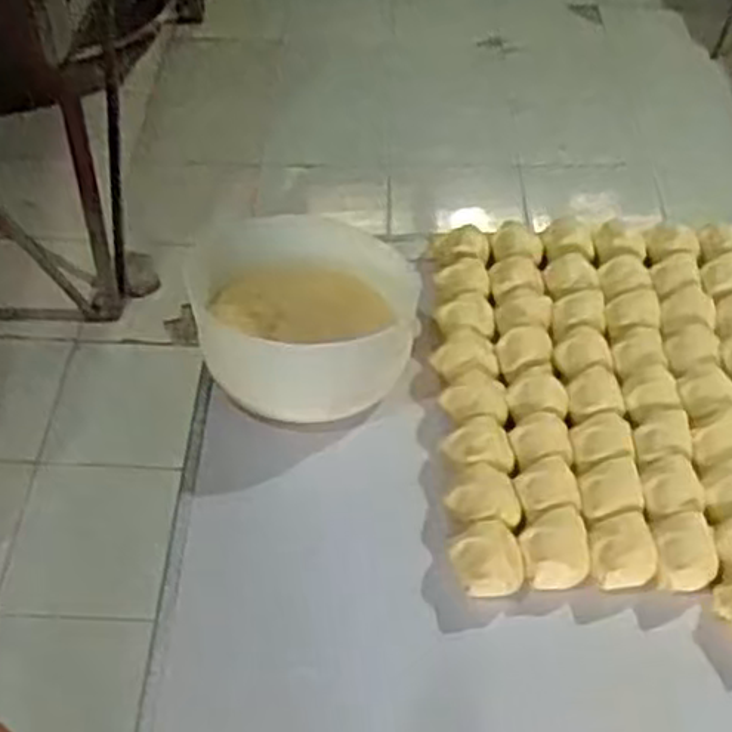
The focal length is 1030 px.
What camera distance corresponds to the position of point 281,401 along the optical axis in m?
0.773

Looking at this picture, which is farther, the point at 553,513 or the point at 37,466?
the point at 37,466

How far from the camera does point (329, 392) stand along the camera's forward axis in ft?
2.473

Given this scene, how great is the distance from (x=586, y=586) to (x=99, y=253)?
1.768 meters

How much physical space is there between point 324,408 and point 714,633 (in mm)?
312

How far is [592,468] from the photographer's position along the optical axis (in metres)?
0.728

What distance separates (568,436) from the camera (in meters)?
0.750

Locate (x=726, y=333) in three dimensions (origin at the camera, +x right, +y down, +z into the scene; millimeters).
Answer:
(282, -25, 809)

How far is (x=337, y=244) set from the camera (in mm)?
821

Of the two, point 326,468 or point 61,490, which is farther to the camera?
point 61,490

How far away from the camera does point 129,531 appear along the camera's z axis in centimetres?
185.3

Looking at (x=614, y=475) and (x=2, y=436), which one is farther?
(x=2, y=436)

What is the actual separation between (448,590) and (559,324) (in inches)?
10.03

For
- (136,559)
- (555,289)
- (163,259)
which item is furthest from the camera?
(163,259)

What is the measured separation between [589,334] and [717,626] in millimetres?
257

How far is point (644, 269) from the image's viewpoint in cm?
87.5

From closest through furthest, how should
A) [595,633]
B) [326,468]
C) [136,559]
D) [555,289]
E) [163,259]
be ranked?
[595,633] < [326,468] < [555,289] < [136,559] < [163,259]

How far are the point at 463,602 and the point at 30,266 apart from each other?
1.830 m

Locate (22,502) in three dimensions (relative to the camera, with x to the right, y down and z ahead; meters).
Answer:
(-0.626, 0.249, 1.874)

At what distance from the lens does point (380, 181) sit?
2830 mm

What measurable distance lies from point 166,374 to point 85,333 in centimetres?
24.1

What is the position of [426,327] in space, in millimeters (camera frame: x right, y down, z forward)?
(52, -33, 882)

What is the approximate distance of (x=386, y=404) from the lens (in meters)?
0.827
